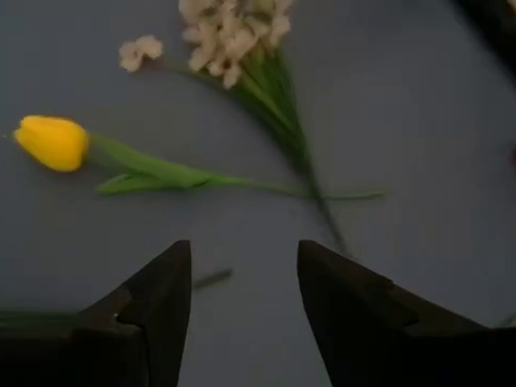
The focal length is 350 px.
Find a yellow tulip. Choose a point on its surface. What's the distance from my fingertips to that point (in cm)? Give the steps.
Where the fingertips would meet: pixel (247, 257), depth ≈ 11.0 cm
Yellow tulip: pixel (53, 142), depth ≈ 22.1 cm
Forward = object depth − fingertip depth = 22.1 − 11.0 = 11.1 cm
Right of the fingertips ≈ -11.3 cm
Down from the fingertips ≈ -5.3 cm
Distance = √(forward² + right² + down²) = √(11.1² + (-11.3)² + (-5.3)²) = 16.7 cm
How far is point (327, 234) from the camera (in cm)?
31.3
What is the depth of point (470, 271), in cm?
36.7
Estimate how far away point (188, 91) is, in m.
0.296
